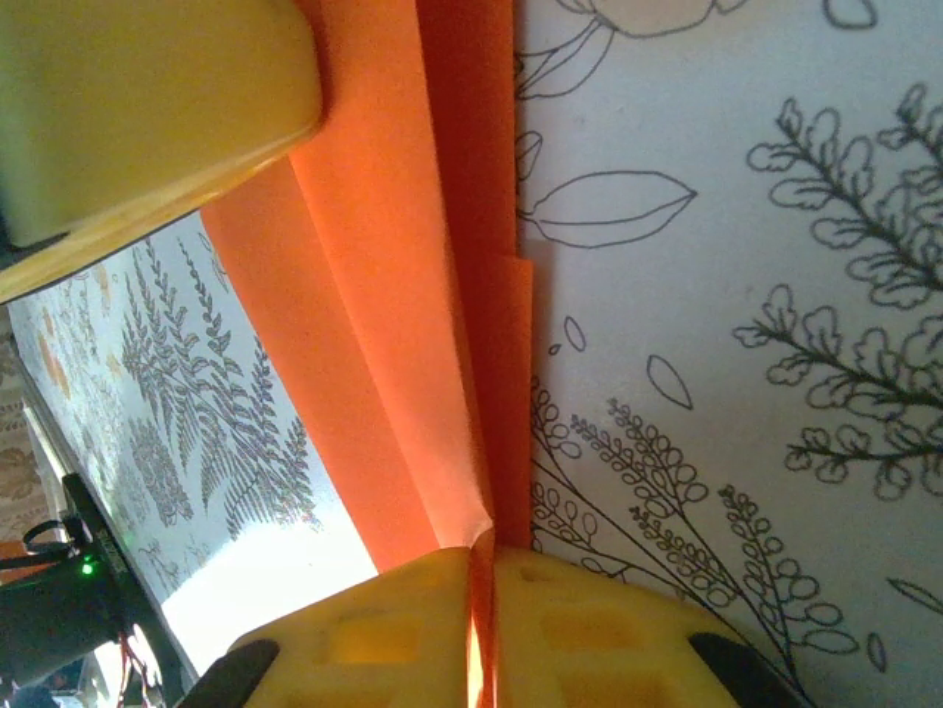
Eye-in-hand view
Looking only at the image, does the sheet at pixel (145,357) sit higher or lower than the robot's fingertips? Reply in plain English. In the image, the sheet at pixel (145,357) appears higher than the robot's fingertips.
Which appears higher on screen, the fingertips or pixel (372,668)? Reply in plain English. In the image, the fingertips appear higher than pixel (372,668).
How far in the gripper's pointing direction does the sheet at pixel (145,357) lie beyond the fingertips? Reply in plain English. 5.0 in in the pointing direction.
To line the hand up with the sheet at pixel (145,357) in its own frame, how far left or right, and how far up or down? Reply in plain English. Aligning the claw with the sheet at pixel (145,357) in the gripper's frame takes 4.9 in to the left and 0.8 in down.
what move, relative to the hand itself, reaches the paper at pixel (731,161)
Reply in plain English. 0.9 in to the right, 2.6 in up and 0.5 in back, gripper frame.
